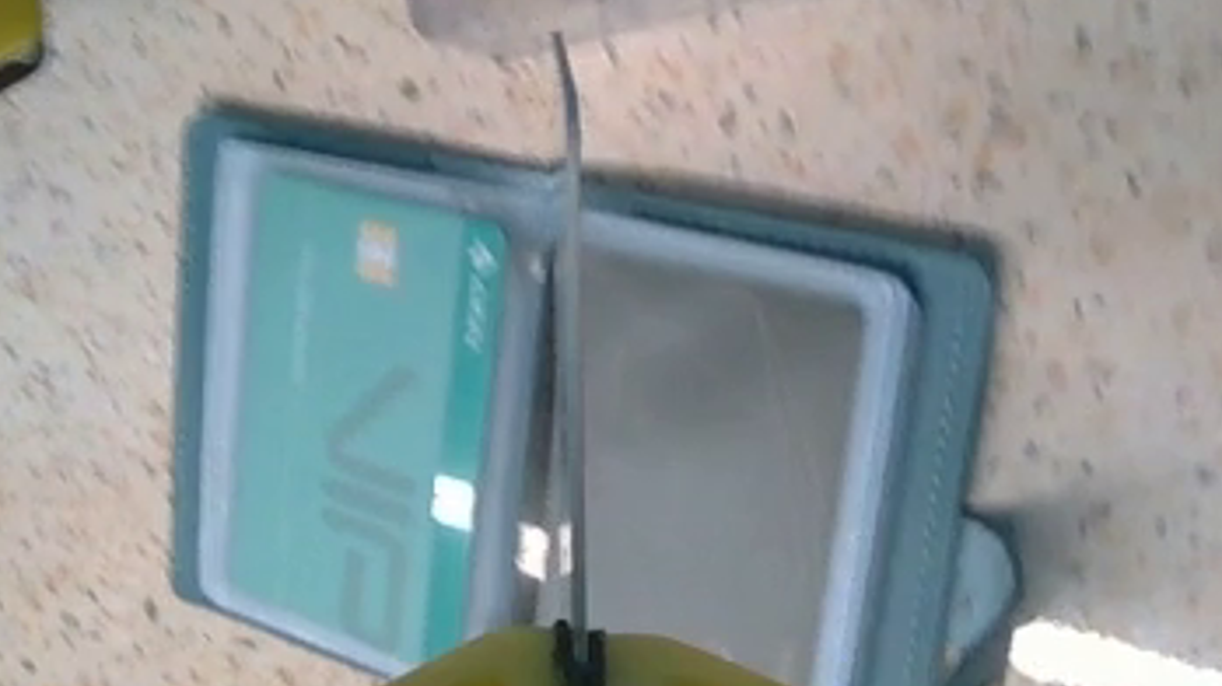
- est. length of the teal-green plastic card at (369, 376): 9 cm
- measured depth of the teal-green plastic card at (369, 376): 25 cm
